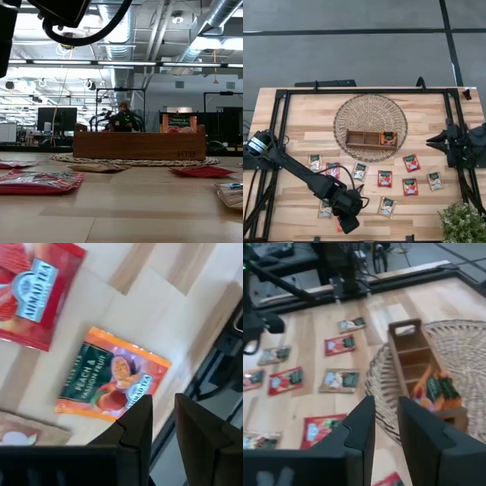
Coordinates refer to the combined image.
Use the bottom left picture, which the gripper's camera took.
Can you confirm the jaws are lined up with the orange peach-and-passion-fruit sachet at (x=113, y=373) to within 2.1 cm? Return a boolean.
False
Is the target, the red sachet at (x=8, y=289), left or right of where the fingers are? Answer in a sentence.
To grasp the red sachet at (x=8, y=289), the jaws have to slide left.
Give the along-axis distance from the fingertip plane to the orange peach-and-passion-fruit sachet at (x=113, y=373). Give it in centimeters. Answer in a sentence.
Counting only the direction the gripper points, the orange peach-and-passion-fruit sachet at (x=113, y=373) is ahead of the jaw tips by 5.5 cm.
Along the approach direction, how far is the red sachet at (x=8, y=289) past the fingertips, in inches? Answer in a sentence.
Depth-wise, along the approach, the red sachet at (x=8, y=289) lies in front of the fingers by 1.0 in.
